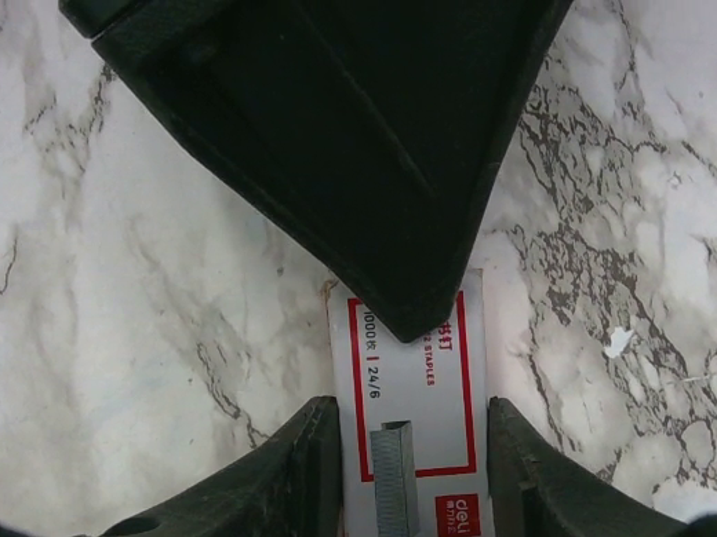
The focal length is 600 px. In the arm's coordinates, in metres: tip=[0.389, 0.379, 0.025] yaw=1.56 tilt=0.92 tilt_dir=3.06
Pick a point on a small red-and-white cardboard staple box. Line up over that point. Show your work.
Small red-and-white cardboard staple box: pixel (411, 413)
Where the gripper would land: (415, 410)
Gap right in the image ~ -0.002 m
Gap up in the image ~ 0.000 m
Image right, in the arm's axes = (cos(yaw), sin(yaw)) = (cos(1.56), sin(1.56)) = (0.011, 1.000)
Image up, in the arm's axes = (-sin(yaw), cos(yaw)) = (-1.000, 0.011)
Move = gap right * image right + gap up * image up = -0.002 * (0.011, 1.000) + 0.000 * (-1.000, 0.011) = (0.000, -0.002) m
Target = tip + move = (0.389, 0.379) + (0.000, -0.002) = (0.389, 0.377) m
Length of the move = sqrt(0.000**2 + (-0.002)**2) = 0.002 m
Lined up to begin with (within 0.02 m)? 0.002 < 0.02, so yes
